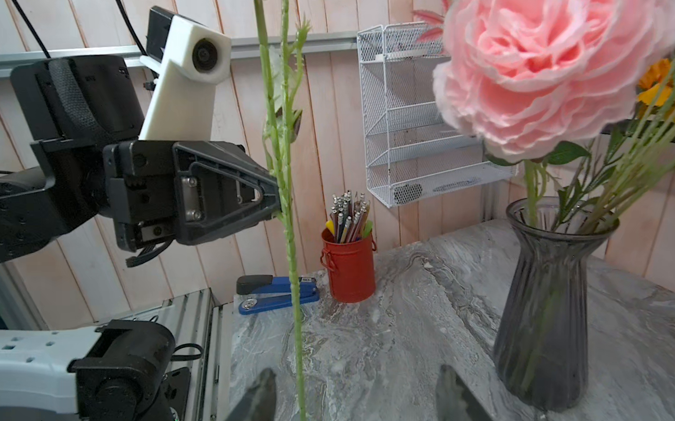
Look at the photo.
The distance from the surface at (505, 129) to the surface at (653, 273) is 63 cm.
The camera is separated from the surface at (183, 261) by 66 cm.
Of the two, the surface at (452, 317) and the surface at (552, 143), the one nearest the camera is the surface at (552, 143).
